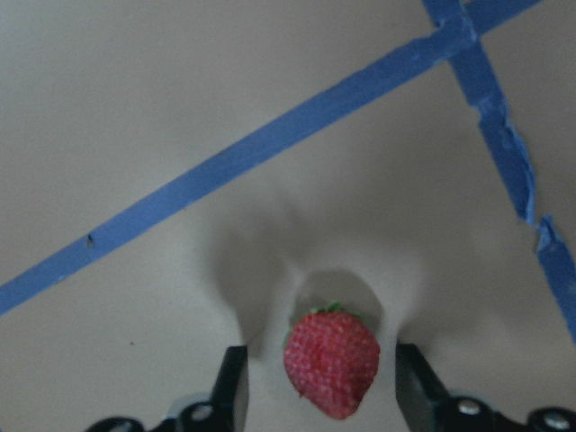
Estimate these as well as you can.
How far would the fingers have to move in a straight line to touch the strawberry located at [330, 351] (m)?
0.026 m from the fingertips.
